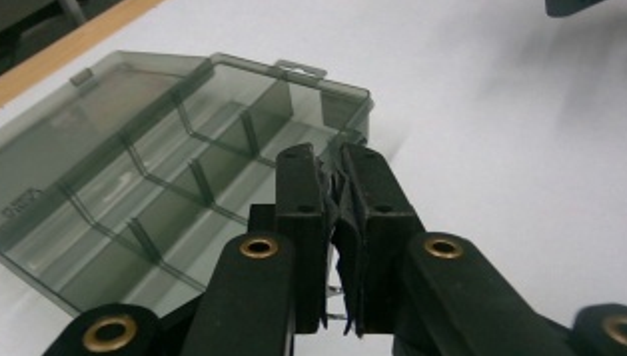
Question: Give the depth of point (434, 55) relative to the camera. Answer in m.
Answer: approximately 0.369 m

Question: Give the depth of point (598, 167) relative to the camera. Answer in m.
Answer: approximately 0.268 m

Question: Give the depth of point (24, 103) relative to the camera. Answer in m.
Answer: approximately 0.382 m

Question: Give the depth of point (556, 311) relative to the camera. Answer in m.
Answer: approximately 0.207 m

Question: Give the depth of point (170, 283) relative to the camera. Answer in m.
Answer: approximately 0.237 m

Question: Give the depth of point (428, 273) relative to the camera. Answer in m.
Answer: approximately 0.072 m

